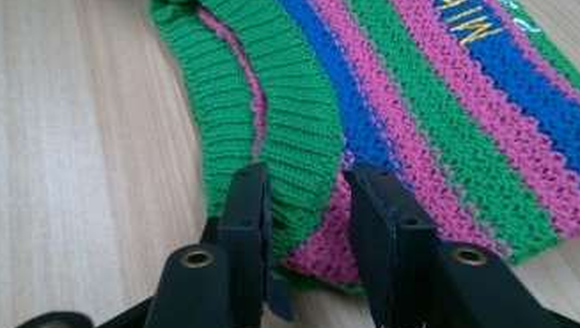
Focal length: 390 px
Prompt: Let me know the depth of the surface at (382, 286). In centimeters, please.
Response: 7.4 cm.

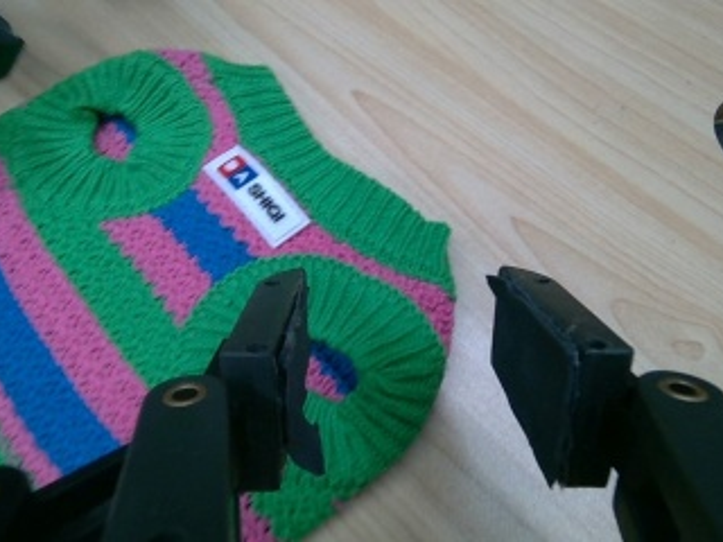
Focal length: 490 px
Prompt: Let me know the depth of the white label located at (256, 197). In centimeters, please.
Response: 15.1 cm.

